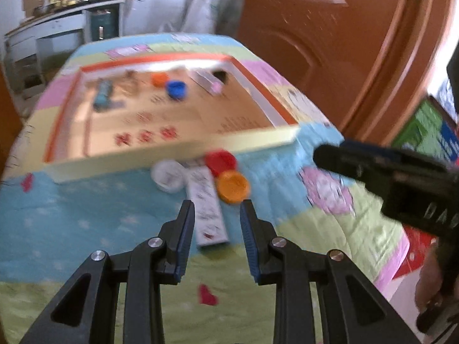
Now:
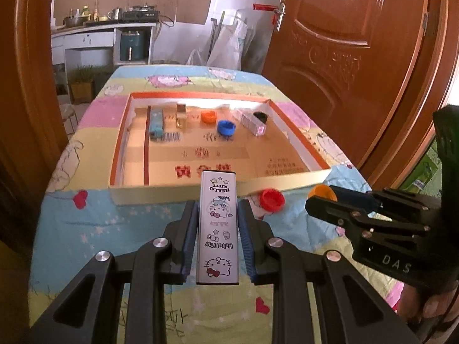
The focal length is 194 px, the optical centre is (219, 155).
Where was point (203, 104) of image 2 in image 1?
[155, 68]
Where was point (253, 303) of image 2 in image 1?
[196, 292]
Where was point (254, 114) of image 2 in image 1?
[213, 73]
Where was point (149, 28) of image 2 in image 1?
[117, 5]
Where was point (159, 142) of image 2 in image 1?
[103, 112]
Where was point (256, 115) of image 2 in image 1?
[214, 73]
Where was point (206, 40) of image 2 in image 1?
[179, 11]
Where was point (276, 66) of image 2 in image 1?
[250, 30]
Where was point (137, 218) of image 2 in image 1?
[73, 195]
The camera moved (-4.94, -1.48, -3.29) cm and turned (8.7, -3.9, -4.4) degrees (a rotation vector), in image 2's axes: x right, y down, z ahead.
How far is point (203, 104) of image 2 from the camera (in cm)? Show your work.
Match in image 1: (155, 68)
Lens distortion: too large to triangulate
Estimated depth: about 38.1 cm
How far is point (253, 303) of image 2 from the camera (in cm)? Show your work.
Match in image 1: (196, 292)
Lens distortion: too large to triangulate
Estimated depth: about 13.8 cm
